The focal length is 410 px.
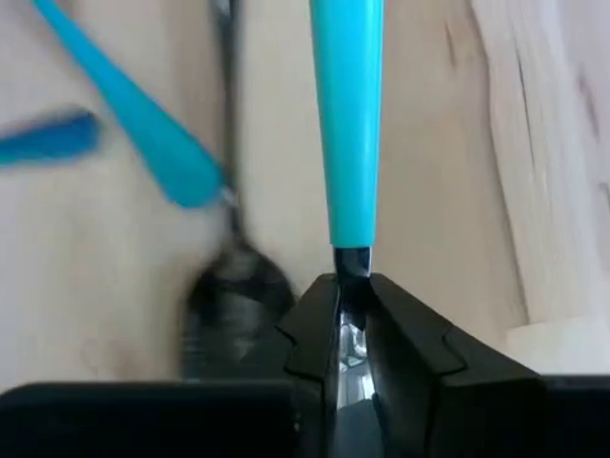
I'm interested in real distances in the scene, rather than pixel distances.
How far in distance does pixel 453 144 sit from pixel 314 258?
66 millimetres

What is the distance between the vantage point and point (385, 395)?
0.301ft

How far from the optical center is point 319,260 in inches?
5.96

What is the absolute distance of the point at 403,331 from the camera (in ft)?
0.248

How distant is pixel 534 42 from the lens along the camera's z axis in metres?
0.150

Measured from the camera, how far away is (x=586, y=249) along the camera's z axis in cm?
15.0

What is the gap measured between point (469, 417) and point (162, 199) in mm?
129

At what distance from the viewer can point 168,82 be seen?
15.2 cm

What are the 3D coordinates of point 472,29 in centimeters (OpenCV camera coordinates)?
(6.2, -7.4, 15.0)

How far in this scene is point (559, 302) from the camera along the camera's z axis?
150 millimetres

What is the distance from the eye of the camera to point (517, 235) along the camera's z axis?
0.150 m

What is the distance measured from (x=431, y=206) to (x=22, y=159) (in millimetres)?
149

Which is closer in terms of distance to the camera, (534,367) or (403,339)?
(403,339)

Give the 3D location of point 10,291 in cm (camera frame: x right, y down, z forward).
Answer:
(-10.7, 2.3, 15.3)

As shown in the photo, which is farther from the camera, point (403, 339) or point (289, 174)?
point (289, 174)

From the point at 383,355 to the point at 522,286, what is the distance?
8.7 cm

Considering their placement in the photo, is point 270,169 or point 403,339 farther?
point 270,169
